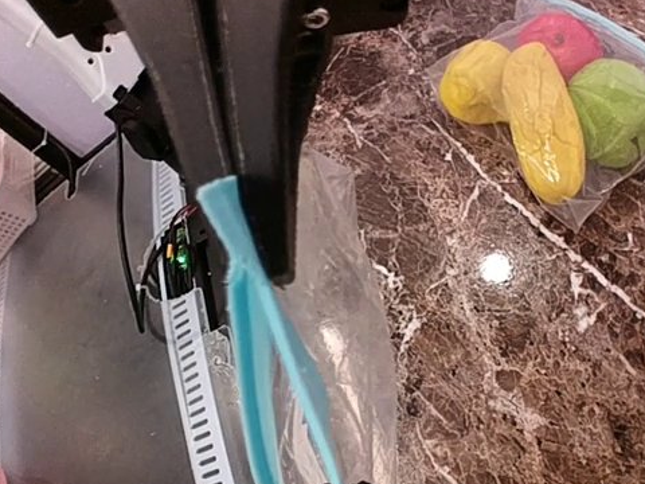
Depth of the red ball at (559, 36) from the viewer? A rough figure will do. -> I'd say 30 centimeters.
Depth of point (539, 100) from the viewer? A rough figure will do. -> I'd say 28 centimeters.
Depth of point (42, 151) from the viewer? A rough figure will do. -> I'd say 60 centimeters.
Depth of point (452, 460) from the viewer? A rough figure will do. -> I'd say 27 centimeters.
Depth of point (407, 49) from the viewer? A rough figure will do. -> I'd say 46 centimeters.
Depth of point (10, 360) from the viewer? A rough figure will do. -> I'd say 52 centimeters.
